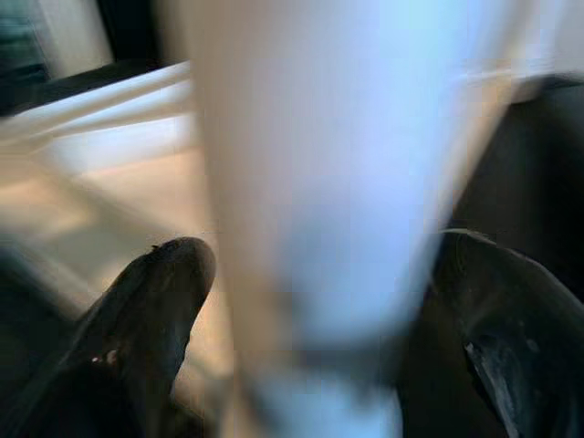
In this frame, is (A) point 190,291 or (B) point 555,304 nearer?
(B) point 555,304

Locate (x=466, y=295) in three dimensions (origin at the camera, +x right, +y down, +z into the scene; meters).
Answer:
(0.039, 0.018, 0.081)

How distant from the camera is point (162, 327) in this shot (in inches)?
2.85

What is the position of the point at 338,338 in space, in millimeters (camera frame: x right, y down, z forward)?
(11, 28, 84)

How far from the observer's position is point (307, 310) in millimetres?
79

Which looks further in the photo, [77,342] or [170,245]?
[170,245]

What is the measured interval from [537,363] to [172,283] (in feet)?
0.22

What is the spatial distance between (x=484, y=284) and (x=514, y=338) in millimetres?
12

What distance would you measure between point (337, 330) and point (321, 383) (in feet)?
0.05

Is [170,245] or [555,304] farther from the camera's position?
[170,245]

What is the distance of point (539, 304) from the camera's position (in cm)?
6.3

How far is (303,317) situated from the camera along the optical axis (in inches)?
3.16

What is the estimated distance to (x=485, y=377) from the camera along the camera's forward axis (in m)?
0.08

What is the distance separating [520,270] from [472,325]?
0.64 inches

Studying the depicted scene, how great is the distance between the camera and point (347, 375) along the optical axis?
87 millimetres

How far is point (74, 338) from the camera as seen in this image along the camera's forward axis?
0.209ft

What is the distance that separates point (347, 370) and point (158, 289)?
4.7cm

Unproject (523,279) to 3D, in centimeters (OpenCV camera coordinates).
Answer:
(4.3, 1.2, 6.9)

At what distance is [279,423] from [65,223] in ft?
0.62

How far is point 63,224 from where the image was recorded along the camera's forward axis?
0.22m

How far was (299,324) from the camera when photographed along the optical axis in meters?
0.08
